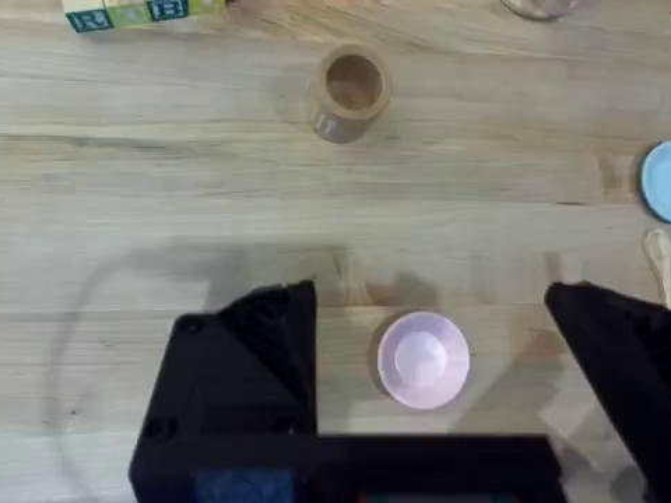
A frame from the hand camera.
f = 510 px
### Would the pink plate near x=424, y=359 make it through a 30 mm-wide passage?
No

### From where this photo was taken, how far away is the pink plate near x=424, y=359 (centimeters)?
Approx. 42.8 cm

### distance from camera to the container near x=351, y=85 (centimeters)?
Approx. 41.7 cm

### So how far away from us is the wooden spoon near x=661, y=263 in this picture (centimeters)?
Approx. 47.5 cm

